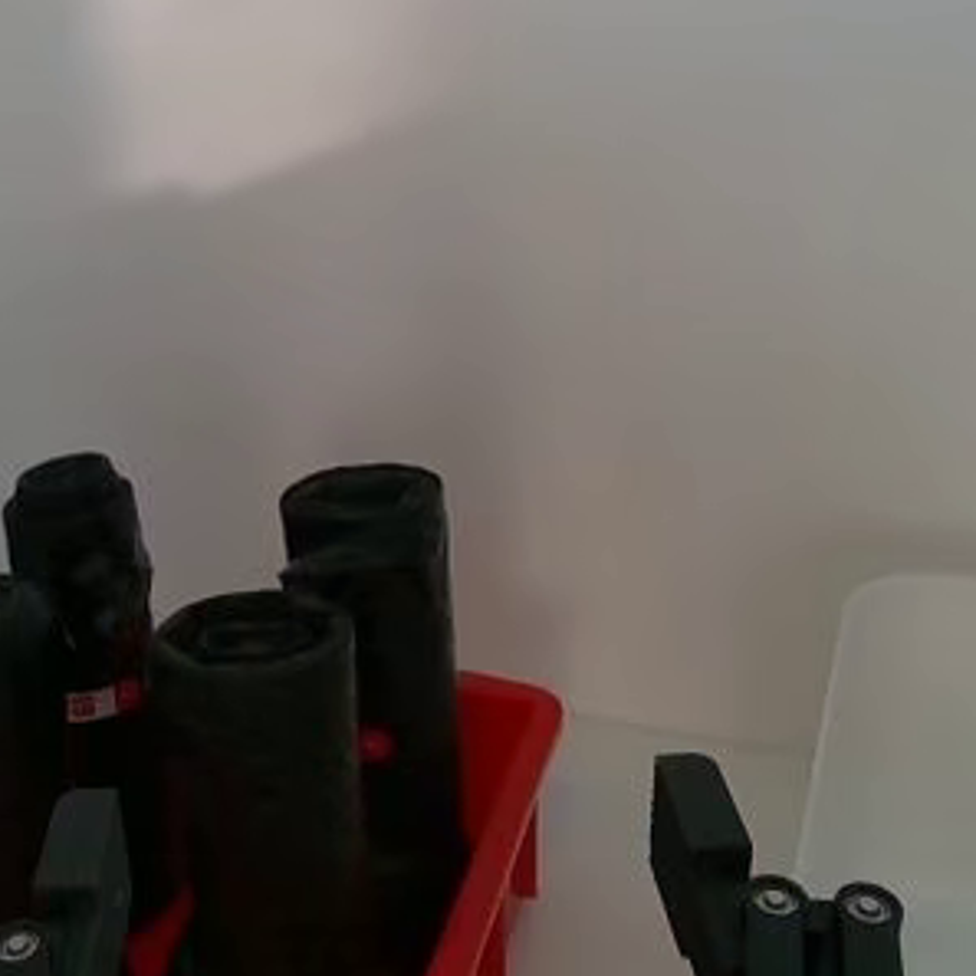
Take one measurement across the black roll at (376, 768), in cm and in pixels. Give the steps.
True size ≈ 14.7 cm
Edge pixels: (361, 468), (387, 960)
Apparent size = √((387 - 361)² + (960 - 468)²) = 493 px
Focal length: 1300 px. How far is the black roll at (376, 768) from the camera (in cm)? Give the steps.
Depth = focal length · true size / apparent size = 1300 · 14.7 / 493 = 38.8 cm
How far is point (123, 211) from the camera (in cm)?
54.0
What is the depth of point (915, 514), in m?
0.462
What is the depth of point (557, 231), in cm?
47.4
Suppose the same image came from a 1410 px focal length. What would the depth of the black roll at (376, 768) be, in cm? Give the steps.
Depth = focal length · true size / apparent size = 1410 · 14.7 / 493 = 42.0 cm
